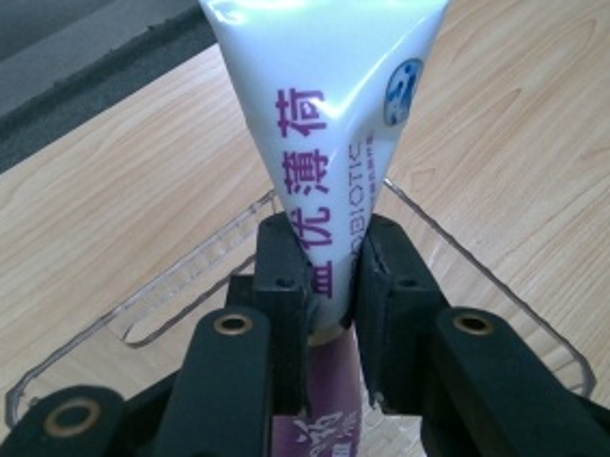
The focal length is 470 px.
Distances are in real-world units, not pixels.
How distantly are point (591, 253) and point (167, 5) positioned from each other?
4.630 feet

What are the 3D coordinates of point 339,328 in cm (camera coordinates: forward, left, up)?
(9.9, -0.7, -2.1)

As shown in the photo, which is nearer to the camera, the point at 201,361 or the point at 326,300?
the point at 201,361

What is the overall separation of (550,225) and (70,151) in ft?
0.94

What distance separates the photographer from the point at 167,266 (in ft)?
0.81

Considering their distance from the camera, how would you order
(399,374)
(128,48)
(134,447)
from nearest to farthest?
(134,447), (399,374), (128,48)

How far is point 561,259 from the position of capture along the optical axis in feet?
0.81

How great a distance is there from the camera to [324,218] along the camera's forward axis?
87 millimetres

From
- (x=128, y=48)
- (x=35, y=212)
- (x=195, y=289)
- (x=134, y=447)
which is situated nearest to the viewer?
(x=134, y=447)

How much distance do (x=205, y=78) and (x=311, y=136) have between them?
0.871ft

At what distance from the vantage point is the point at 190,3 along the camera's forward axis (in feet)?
4.45

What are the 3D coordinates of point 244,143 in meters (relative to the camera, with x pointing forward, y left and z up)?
(0.289, 0.038, 0.053)

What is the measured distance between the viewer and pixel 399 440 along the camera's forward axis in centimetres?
20.1

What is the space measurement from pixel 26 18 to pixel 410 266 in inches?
64.42

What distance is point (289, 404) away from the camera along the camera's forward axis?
0.08m

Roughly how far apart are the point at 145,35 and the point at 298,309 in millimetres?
1403

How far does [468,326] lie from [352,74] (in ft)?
0.15

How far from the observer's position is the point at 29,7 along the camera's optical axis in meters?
1.36

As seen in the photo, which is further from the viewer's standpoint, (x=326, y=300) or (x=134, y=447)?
(x=326, y=300)

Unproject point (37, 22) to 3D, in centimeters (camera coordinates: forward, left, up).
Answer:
(132.5, 78.9, 60.8)

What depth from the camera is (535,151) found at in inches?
11.10

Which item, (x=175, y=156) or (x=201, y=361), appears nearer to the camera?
(x=201, y=361)

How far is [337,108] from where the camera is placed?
0.08 m
